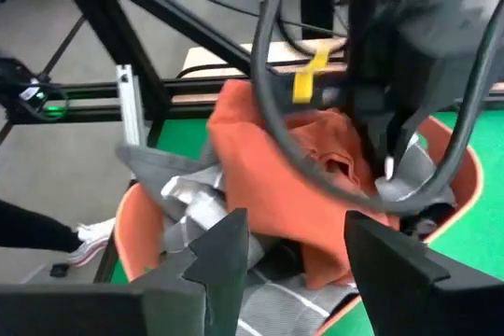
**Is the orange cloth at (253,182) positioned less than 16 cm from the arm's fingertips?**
Yes

